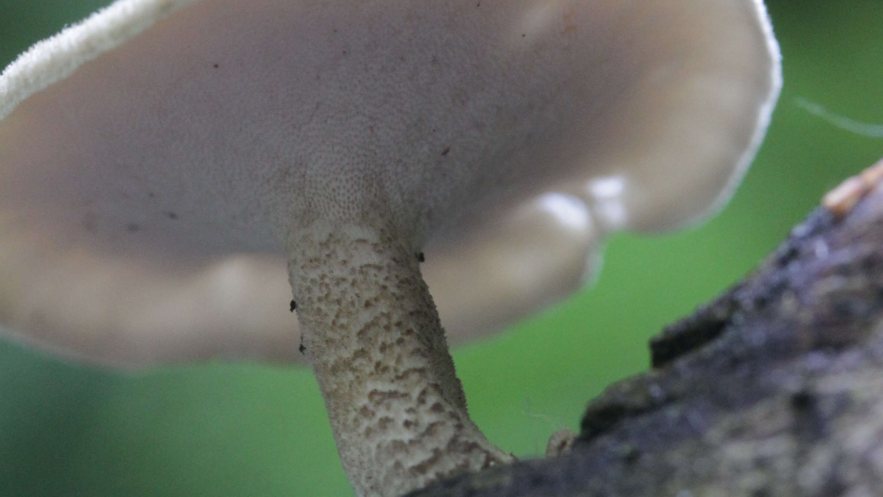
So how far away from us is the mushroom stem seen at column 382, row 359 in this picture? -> I'd say 0.083 m.
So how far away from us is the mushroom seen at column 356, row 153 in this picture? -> I'd say 0.085 m.
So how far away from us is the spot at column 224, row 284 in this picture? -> I'd say 0.107 m.
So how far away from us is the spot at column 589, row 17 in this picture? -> I'd say 0.082 m.
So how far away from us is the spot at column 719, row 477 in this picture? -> I'd say 0.056 m.
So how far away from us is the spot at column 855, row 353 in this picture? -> I'd say 0.057 m.
